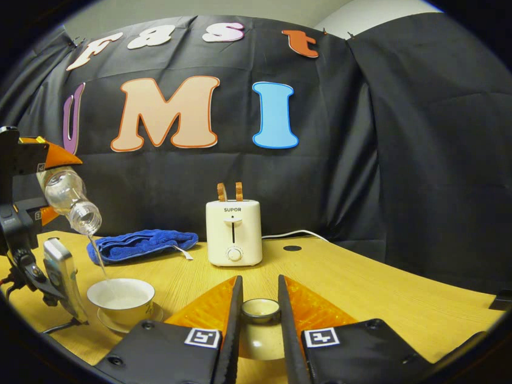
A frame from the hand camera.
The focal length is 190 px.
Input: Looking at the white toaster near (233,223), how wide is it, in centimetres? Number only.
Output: 12.9
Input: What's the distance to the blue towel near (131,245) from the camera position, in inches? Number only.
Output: 17.5
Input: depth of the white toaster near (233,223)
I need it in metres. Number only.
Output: 0.432
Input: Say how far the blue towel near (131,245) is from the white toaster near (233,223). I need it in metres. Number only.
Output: 0.321
